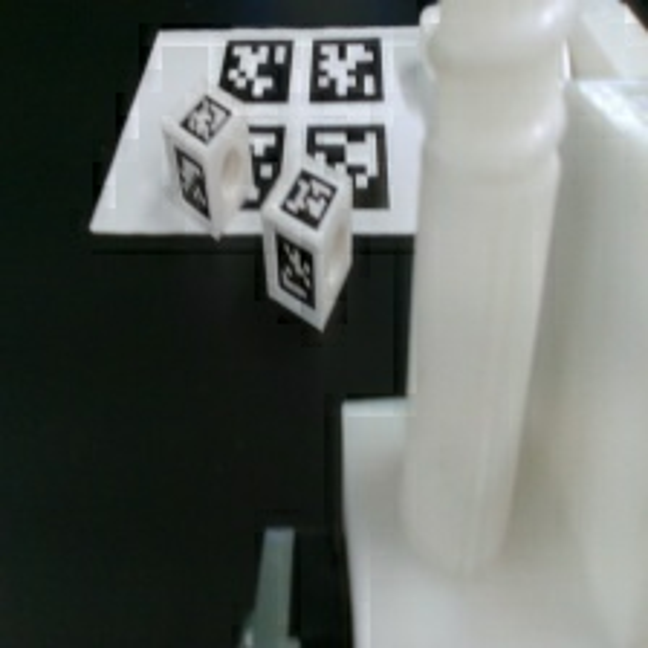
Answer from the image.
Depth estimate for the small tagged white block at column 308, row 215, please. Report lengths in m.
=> 0.200
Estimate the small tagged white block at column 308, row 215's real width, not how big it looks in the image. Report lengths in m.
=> 0.041
